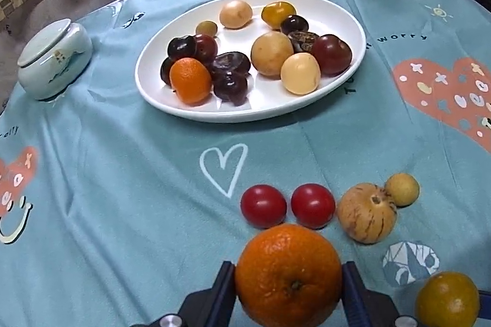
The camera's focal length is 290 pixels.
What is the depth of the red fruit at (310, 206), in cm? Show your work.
Physical span ≈ 3.1 cm
Opposite edges: (290, 206), (335, 206)
Apparent span = 335 - 290 = 45 px
Depth = focal length * physical span / apparent span = 290 * 3.1 / 45 = 20.0 cm
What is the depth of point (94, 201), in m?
0.228
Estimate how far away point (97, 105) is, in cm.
28.7
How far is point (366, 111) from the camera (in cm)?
26.0
